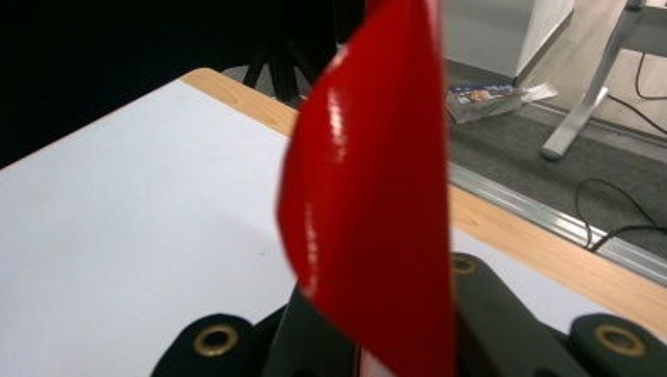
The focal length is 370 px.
lens-to-point at [246, 155] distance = 438 mm
depth order the point at [454, 163] vs the point at [559, 26] - farther = The point at [559, 26]
sensor-to-point at [111, 206] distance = 402 mm
